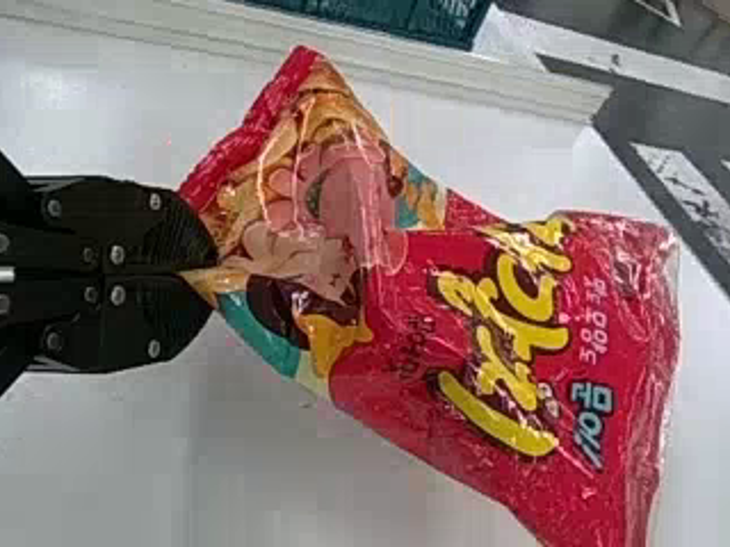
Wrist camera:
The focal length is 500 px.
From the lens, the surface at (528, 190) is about 0.432 metres away.
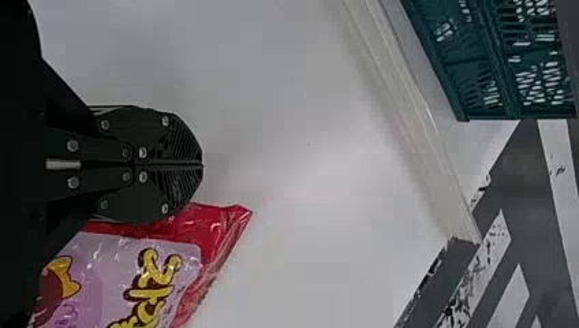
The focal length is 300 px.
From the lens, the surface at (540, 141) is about 2.530 metres away.
